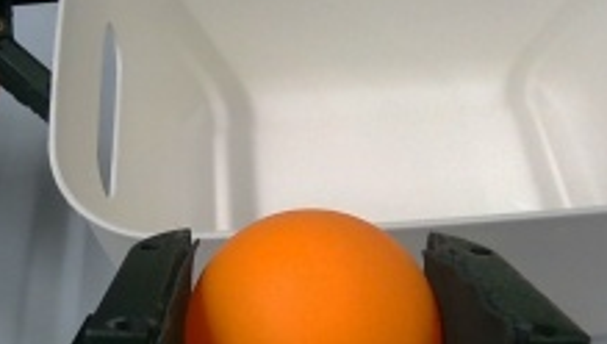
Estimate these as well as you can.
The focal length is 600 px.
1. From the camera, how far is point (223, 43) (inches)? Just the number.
13.3
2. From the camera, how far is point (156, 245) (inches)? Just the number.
3.8
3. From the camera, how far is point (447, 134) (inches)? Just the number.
14.5
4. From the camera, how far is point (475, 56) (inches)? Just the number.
14.7
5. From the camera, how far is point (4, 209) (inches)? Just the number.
13.0
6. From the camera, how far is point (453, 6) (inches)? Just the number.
13.5
